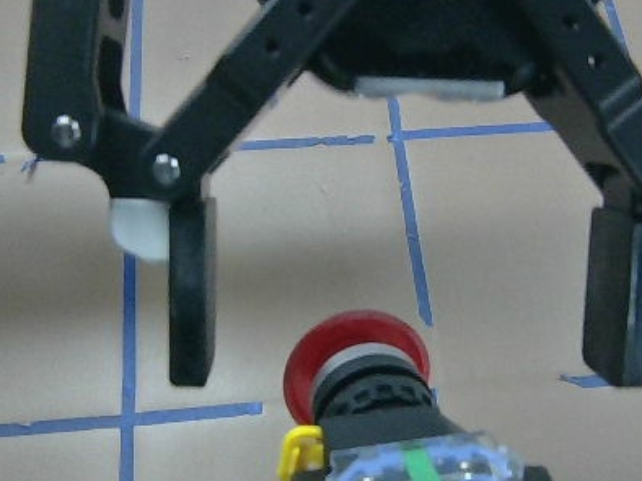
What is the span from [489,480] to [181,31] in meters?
0.680

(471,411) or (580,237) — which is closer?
(471,411)

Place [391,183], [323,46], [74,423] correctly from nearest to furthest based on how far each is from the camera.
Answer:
[323,46] < [74,423] < [391,183]

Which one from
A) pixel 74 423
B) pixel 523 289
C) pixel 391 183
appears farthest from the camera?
pixel 391 183

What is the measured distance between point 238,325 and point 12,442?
0.188 metres

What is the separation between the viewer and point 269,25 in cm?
14.2

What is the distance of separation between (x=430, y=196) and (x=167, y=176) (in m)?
0.534

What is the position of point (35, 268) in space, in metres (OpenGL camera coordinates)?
(-0.236, -0.023, -0.641)

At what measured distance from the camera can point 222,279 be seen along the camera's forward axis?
0.635 meters

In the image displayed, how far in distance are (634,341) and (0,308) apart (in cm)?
56.6

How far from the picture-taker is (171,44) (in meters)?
0.742

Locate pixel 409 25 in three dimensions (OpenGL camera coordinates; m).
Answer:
(0.017, 0.042, -0.149)

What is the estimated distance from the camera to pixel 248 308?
2.046 ft

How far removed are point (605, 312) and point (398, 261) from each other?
0.470m

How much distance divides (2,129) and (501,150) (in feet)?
1.484

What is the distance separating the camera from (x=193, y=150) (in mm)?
150

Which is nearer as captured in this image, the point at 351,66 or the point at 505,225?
the point at 351,66

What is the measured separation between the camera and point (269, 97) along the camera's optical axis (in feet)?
0.478

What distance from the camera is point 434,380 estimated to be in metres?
0.597

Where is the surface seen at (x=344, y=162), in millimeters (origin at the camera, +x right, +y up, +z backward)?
(21, 71, -684)

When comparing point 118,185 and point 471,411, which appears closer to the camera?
point 118,185

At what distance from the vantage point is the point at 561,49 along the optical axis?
0.475ft

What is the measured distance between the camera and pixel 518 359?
1.983ft
